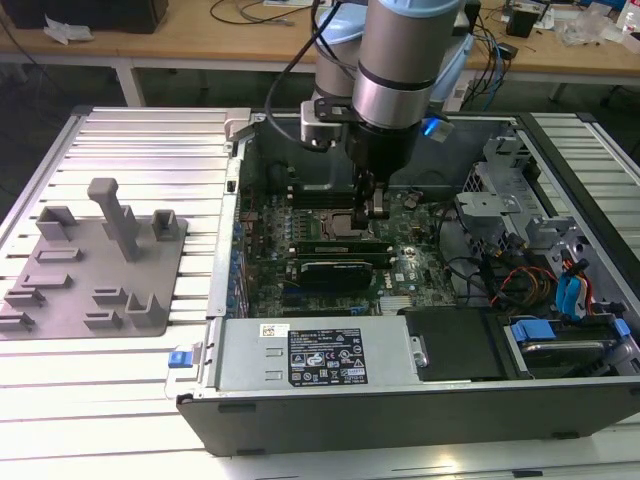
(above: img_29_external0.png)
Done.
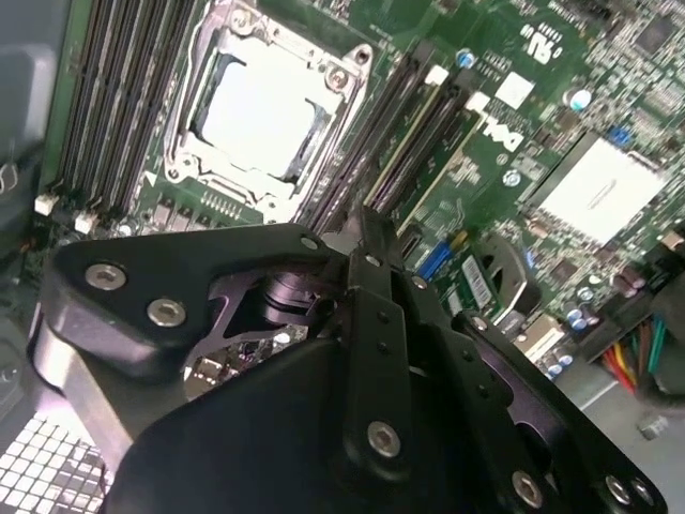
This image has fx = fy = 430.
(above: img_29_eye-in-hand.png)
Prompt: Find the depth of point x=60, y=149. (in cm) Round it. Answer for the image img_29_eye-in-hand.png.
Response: 21cm

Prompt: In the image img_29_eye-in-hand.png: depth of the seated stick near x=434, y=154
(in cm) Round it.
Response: 19cm

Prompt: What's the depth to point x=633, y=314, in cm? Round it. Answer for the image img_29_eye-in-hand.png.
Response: 23cm

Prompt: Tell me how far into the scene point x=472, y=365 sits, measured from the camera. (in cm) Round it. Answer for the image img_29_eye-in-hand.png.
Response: 10cm

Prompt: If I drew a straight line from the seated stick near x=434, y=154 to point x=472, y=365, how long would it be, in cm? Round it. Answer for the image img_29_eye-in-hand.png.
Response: 12cm

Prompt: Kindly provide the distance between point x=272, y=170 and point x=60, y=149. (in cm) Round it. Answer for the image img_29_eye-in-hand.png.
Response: 11cm

